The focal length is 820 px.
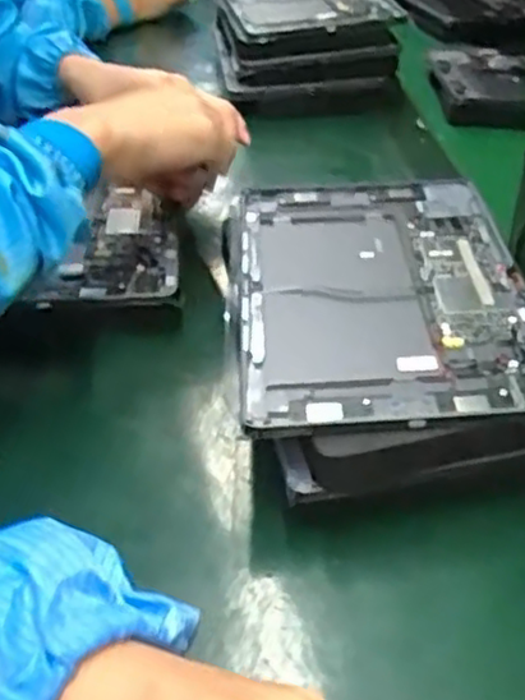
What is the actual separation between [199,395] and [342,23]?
51.2 centimetres

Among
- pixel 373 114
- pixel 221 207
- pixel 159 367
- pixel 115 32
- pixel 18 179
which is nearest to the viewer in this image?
pixel 18 179

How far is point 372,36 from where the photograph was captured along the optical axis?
833 mm

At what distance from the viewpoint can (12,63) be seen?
749mm

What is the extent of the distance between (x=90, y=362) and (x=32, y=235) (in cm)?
11.1

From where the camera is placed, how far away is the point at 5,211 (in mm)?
434

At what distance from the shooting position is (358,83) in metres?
0.829

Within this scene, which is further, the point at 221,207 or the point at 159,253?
the point at 221,207

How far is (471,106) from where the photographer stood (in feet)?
2.732

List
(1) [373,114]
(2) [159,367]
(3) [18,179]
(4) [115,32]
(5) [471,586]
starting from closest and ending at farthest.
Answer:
(5) [471,586], (3) [18,179], (2) [159,367], (1) [373,114], (4) [115,32]

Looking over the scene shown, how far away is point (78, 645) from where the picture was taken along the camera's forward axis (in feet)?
0.811

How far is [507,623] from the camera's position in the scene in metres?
0.360

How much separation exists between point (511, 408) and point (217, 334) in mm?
220

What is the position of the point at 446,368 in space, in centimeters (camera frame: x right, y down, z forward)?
(9.6, 1.0, 41.8)

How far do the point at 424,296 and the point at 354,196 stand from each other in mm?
135

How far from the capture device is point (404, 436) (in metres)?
0.382

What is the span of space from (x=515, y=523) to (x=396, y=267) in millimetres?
177

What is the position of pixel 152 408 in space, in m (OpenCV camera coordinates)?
(-0.063, 0.034, 0.486)

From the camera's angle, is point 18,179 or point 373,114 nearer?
point 18,179

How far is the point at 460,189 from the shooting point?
57.3cm

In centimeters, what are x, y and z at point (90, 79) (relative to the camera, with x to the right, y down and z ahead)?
(-14.0, -22.3, 70.4)

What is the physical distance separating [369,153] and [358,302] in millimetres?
353

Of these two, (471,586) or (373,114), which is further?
(373,114)
